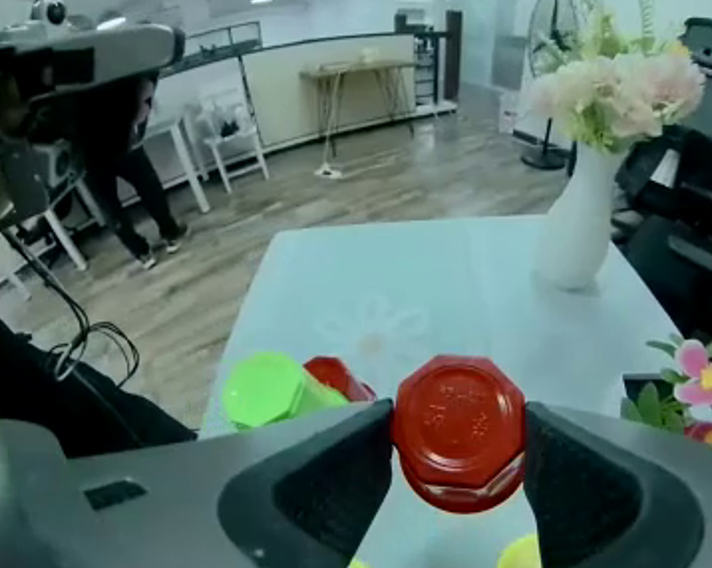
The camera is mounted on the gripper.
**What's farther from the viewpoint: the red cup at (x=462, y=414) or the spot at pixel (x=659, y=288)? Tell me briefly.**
the spot at pixel (x=659, y=288)

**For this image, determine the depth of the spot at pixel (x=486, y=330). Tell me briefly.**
The camera is 0.336 m from the spot at pixel (x=486, y=330).

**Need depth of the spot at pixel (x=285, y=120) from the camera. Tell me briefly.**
Estimated at 2.814 m.

